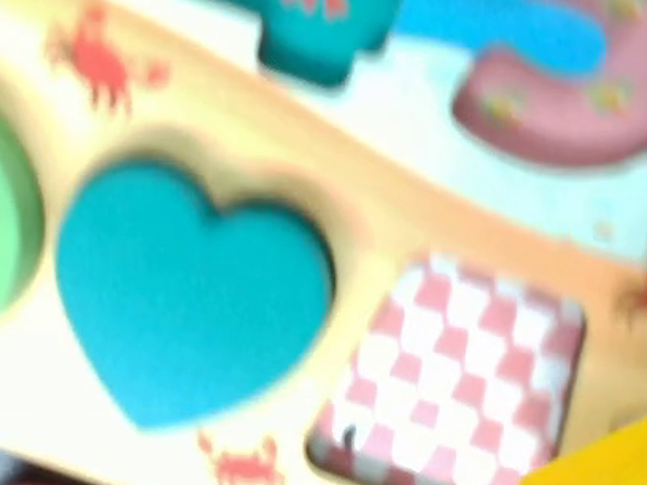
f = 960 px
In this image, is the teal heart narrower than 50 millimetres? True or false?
true
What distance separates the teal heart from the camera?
115 millimetres
